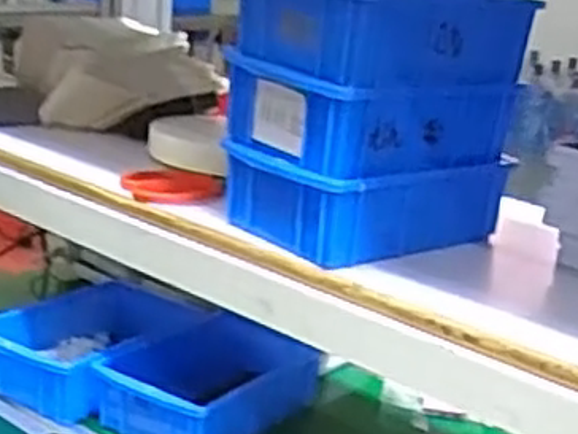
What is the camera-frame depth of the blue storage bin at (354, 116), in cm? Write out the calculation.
Edge pixels: (227, 106), (506, 141)
Real size across the line of sight ~ 20.5 cm
Apparent size = sqrt((506 - 227)**2 + (141 - 106)**2) = 281 px
Focal length ~ 970 px
Depth = focal length * real size / apparent size = 970 * 20.5 / 281 = 70.8 cm
